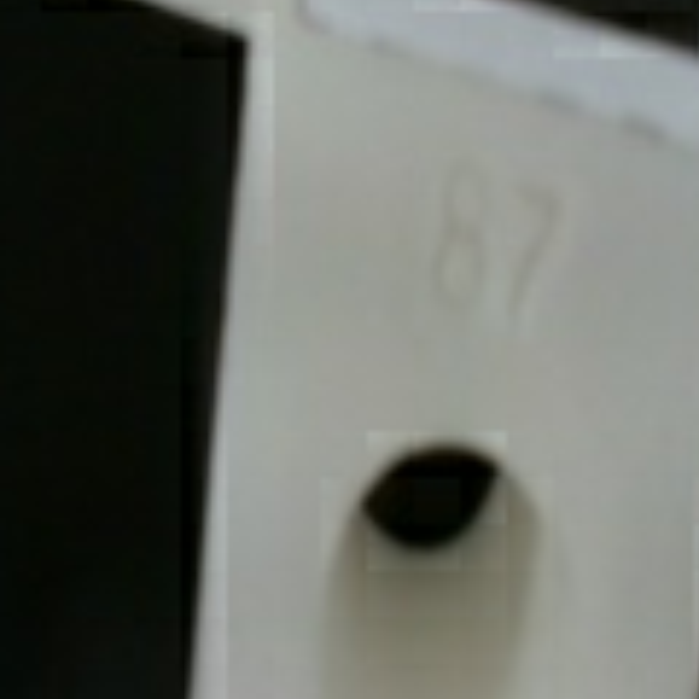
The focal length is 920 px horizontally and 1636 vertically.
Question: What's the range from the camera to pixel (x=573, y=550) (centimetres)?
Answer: ~5.7 cm

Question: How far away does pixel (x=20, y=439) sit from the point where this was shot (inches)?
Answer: ~3.5 in

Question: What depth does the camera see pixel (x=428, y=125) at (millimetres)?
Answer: ~54 mm

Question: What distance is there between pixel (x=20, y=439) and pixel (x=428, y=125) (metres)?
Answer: ~0.051 m

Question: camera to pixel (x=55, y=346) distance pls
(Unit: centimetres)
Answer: ~8.7 cm

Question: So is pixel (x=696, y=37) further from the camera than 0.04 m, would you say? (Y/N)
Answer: Y

